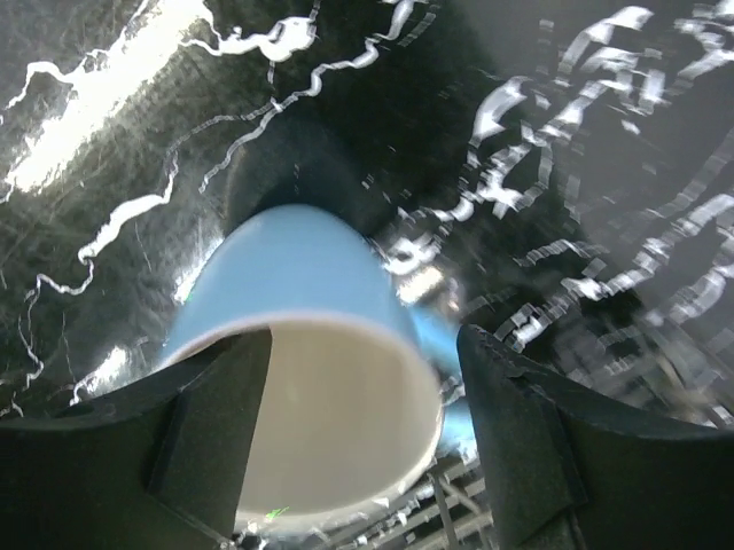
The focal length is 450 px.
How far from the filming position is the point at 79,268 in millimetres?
198

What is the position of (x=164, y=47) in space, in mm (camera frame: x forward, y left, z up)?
(159, 73, 84)

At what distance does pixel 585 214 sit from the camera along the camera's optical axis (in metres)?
0.22

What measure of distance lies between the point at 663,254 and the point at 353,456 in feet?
0.66

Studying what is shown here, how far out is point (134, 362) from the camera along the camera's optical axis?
0.23 m

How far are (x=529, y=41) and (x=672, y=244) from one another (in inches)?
5.51

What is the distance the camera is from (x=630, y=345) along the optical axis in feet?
0.90

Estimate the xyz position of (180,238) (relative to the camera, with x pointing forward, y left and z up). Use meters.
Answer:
(0.197, 0.083, 0.018)

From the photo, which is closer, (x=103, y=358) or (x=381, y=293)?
(x=381, y=293)

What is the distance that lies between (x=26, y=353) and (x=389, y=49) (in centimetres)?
22.0

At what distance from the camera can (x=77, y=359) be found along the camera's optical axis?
22.2cm

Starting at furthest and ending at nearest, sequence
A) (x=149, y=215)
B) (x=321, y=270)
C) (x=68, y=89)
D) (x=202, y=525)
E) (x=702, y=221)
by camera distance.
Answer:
(x=702, y=221) > (x=149, y=215) > (x=68, y=89) > (x=321, y=270) > (x=202, y=525)

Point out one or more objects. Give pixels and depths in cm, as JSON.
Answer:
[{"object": "light blue mug", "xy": [298, 288], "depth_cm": 11.0}]

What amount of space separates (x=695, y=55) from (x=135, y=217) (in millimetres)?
248

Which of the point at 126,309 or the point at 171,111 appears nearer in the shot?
the point at 171,111

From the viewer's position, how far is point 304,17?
0.16m

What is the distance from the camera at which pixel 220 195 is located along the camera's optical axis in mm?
190

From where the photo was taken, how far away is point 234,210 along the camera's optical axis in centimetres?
19.4
